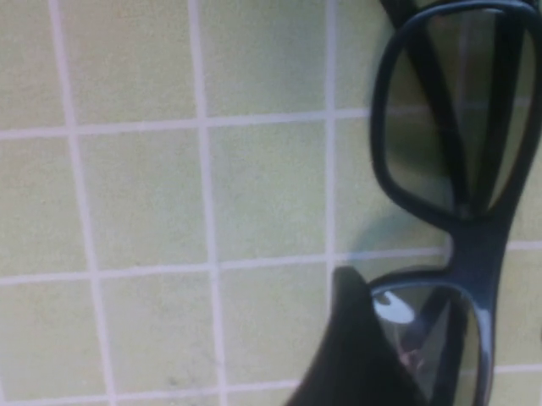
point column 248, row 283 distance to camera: 18.1 centimeters
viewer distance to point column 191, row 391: 19.1 centimeters
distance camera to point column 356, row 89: 16.5 centimeters
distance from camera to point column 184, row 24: 15.8 centimeters
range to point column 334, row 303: 18.4 centimeters
